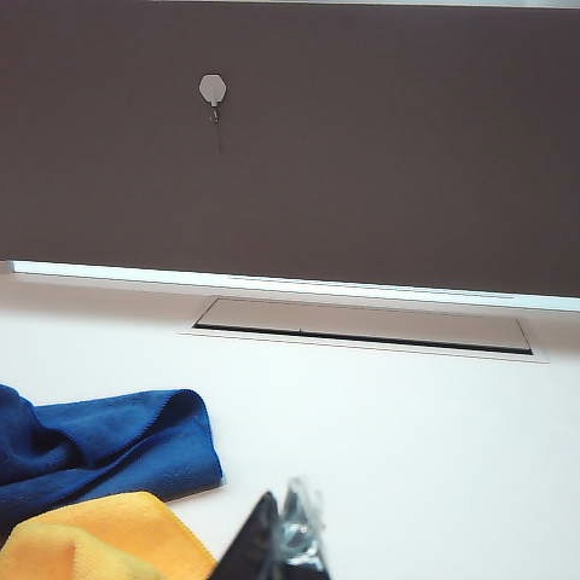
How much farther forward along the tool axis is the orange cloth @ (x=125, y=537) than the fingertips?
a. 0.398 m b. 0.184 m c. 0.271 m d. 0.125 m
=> d
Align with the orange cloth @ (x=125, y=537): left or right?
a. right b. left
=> b
